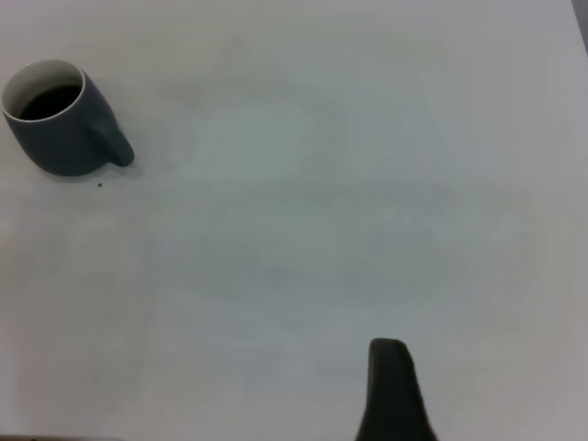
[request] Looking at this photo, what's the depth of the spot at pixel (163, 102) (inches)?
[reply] The spot at pixel (163, 102) sits about 22.0 inches away.
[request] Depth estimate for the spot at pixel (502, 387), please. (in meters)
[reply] Depth: 0.417 meters.
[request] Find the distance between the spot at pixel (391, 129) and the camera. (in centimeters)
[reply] Around 53.5 centimeters.
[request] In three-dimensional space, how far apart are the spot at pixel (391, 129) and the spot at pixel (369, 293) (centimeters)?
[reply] I'd say 17.1 centimeters.
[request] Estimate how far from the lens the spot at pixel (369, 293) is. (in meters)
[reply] About 0.455 meters from the camera.
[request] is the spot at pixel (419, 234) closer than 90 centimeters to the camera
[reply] Yes
